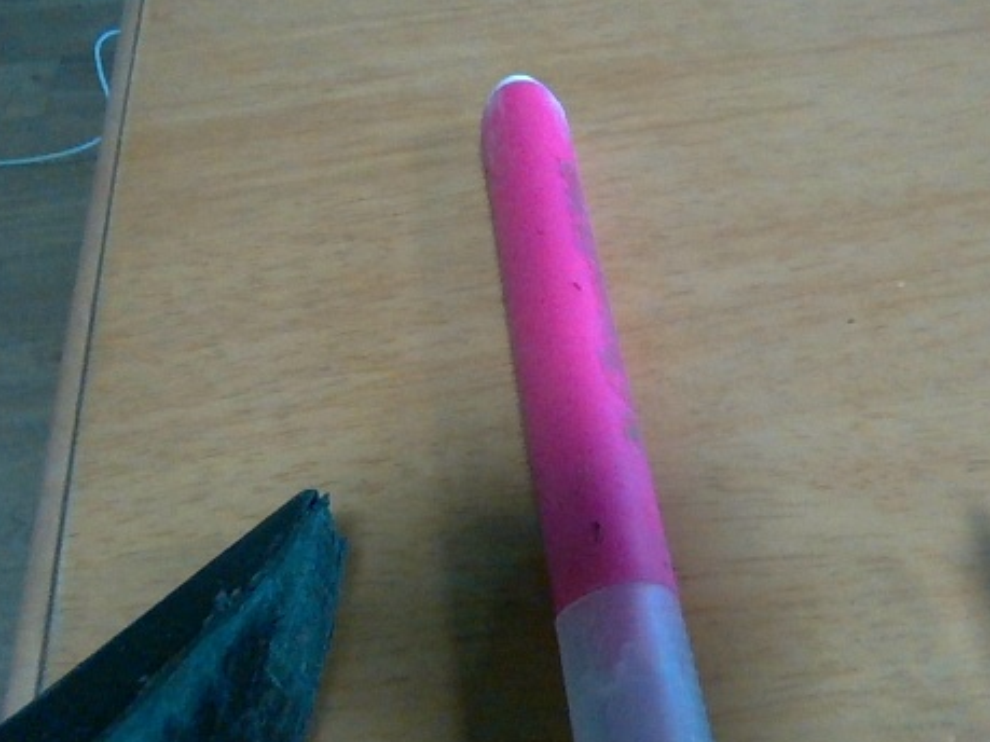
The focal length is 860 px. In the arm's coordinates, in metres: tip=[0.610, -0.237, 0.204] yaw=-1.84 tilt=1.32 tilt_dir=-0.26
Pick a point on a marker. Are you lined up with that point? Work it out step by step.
Marker: pixel (576, 387)
Spot straight below the gripper: (667, 552)
Error right in the picture ≈ -0.011 m
Error up in the picture ≈ 0.023 m
Picture right, in the arm's axes = (cos(yaw), sin(yaw)) = (cos(-1.84), sin(-1.84)) = (-0.266, -0.964)
Picture up, in the arm's axes = (-sin(yaw), cos(yaw)) = (0.964, -0.266)
Move = error right * picture right + error up * picture up = -0.011 * (-0.266, -0.964) + 0.023 * (0.964, -0.266) = (0.025, 0.004) m
Goal = tip + move = (0.610, -0.237) + (0.025, 0.004) = (0.635, -0.233) m
Distance to move = sqrt(0.025^2 + 0.004^2) = 0.025 m
Lined up (within 0.02 m)? 0.025 >= 0.02, so no
